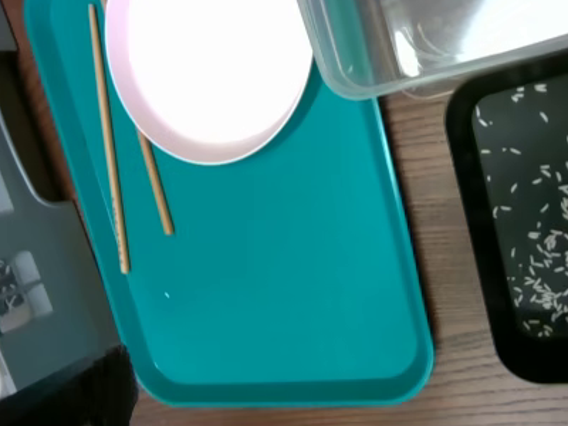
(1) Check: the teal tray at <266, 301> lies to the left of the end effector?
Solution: Yes.
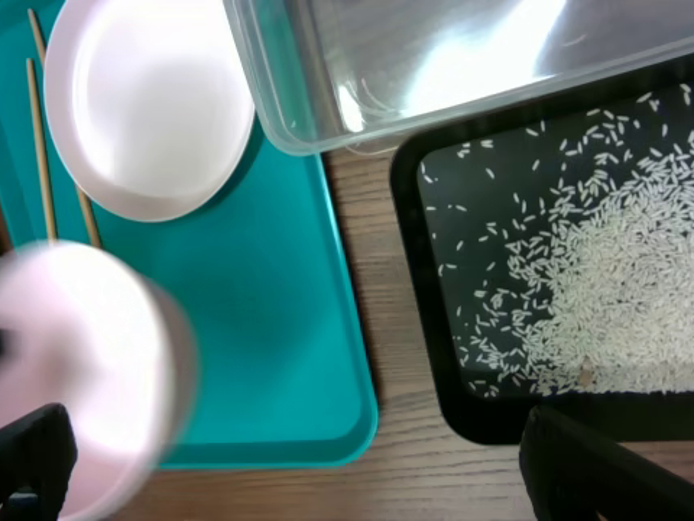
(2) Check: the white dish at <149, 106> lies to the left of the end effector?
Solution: Yes.
